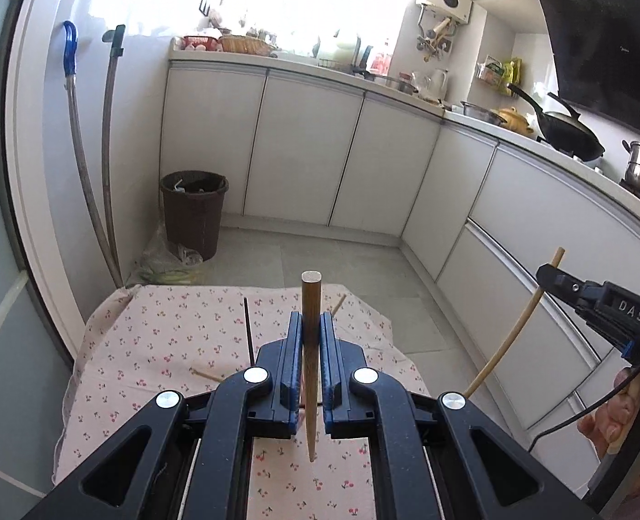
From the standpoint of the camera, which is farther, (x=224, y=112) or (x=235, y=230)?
(x=235, y=230)

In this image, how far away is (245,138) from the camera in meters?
1.03

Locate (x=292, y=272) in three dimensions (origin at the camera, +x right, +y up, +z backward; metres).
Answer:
(-0.110, -0.050, -1.125)

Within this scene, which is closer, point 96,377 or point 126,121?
point 96,377

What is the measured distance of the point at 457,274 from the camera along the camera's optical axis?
1.02m

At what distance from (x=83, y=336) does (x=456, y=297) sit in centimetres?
116.0

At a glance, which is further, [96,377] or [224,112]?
[224,112]

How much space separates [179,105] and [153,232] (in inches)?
21.14

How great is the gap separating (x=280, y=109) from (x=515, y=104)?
1.33 metres

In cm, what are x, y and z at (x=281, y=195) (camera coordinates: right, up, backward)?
(-16.7, 28.2, -121.2)

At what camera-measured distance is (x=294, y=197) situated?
1229 millimetres

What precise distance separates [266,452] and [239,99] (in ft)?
3.62

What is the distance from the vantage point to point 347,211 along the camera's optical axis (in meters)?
1.32

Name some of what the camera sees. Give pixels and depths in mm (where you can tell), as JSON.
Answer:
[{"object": "pale bamboo chopstick", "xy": [512, 334]}, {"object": "brown bin", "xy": [194, 214], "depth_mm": 887}, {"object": "cherry-print cloth", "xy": [153, 333], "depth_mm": 430}, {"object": "brown wooden chopstick", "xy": [311, 296], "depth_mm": 114}]

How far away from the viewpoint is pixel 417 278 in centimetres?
131.5

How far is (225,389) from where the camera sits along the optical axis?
7.1 cm

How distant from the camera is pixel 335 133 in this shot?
1.08m

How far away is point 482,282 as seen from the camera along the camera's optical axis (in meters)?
0.88
